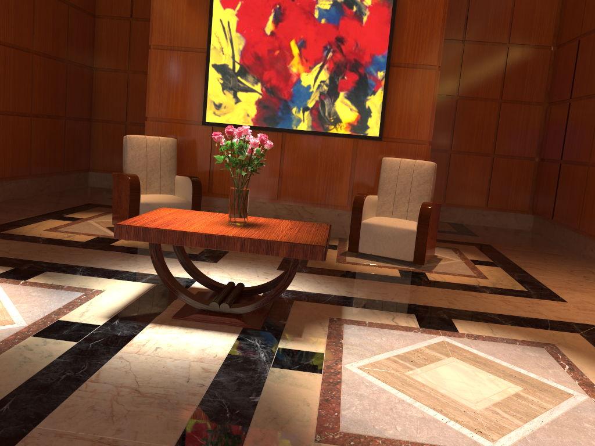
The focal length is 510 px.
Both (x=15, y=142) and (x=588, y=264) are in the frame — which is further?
(x=15, y=142)

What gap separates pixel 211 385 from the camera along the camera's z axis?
2.22 meters

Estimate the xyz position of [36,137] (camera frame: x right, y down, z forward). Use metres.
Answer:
(-3.46, -0.86, 6.83)

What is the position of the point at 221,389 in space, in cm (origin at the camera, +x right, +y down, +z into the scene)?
(-32, 80, 219)

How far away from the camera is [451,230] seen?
7.07 metres

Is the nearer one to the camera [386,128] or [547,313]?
[547,313]

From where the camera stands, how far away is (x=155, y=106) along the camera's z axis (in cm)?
584

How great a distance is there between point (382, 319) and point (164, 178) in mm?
3041

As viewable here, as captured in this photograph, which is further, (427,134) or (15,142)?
(15,142)

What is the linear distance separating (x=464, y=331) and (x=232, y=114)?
3554 millimetres

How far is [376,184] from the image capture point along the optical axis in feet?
18.7

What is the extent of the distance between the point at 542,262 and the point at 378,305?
2804mm

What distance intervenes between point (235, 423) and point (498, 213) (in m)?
6.71

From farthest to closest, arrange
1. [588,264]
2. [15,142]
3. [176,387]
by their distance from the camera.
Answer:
[15,142], [588,264], [176,387]

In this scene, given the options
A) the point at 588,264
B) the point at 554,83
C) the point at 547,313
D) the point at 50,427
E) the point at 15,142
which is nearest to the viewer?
the point at 50,427

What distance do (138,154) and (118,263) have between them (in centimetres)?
158

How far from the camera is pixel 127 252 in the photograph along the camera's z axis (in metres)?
4.34

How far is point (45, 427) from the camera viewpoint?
1.82 m

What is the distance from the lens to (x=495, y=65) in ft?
24.6

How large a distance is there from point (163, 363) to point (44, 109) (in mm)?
5696

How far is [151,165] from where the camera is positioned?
5300 mm

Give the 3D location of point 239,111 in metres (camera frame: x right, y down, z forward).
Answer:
(-0.64, -1.01, 5.69)

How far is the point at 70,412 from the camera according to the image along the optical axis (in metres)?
1.92
